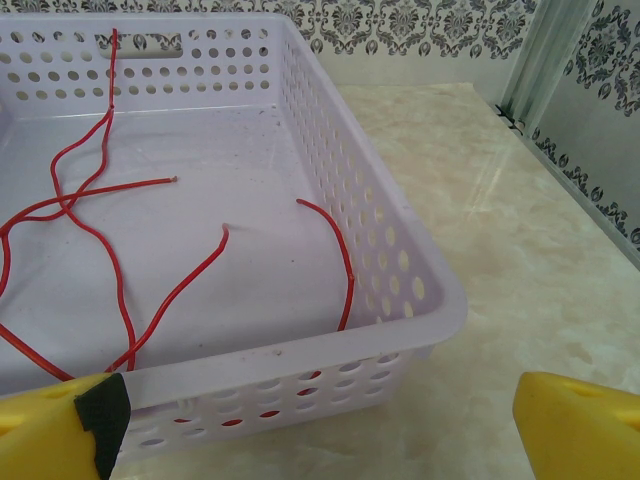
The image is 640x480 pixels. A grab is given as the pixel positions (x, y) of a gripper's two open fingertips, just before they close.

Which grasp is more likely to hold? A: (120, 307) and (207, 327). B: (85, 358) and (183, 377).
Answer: A

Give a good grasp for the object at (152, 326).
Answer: [[133, 321], [171, 341]]

